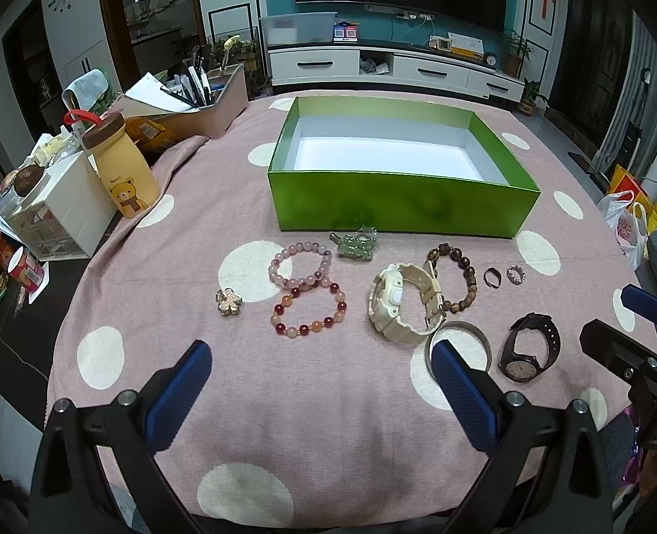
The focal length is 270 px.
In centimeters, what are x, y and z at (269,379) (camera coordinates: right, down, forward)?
(-4.4, 8.5, 18.8)

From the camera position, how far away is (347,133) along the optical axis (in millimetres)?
376

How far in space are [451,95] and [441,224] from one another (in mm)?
2042

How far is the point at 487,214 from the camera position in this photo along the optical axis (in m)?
0.239

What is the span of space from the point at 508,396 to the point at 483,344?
0.512 feet

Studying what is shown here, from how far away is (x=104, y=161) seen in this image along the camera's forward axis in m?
0.226

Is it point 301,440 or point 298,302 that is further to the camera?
point 298,302

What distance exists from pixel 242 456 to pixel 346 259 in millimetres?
193

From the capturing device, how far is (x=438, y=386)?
0.181 metres

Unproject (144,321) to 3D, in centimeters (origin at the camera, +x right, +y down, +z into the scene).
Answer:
(-17.7, 5.3, 21.2)

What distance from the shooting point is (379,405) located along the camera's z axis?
0.577ft

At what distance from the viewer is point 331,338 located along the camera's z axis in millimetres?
208

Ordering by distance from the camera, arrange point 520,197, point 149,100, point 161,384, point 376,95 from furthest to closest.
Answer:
point 376,95 > point 149,100 > point 520,197 > point 161,384

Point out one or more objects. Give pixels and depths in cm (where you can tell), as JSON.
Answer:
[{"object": "jade pendant", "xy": [358, 246], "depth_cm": 25.3}, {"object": "black watch", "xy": [529, 353]}, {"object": "empty green box", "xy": [404, 206], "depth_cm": 23.9}, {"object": "red bead bracelet", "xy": [310, 309]}, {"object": "cream watch", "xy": [404, 305]}, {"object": "pink bead bracelet", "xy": [301, 265]}]

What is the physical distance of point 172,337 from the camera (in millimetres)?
204

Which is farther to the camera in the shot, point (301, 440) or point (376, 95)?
point (376, 95)

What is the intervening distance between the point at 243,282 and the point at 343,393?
0.132 meters

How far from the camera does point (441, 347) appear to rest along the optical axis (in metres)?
0.103
